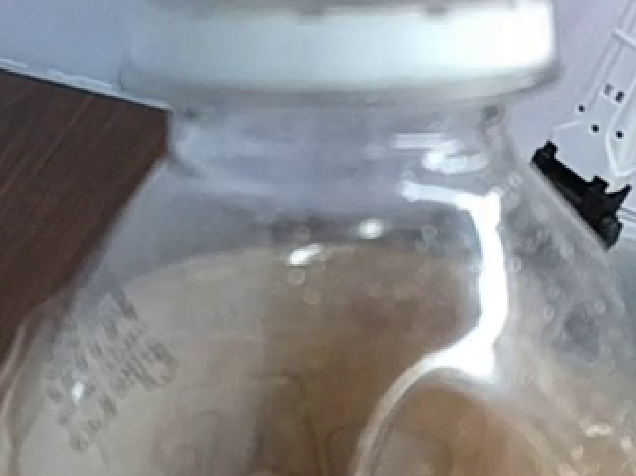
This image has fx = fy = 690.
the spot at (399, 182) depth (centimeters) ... 7
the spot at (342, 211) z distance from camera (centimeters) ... 7
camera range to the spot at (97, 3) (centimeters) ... 68
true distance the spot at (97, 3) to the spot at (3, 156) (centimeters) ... 21
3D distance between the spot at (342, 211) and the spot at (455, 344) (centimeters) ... 2
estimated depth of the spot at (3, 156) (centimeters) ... 58
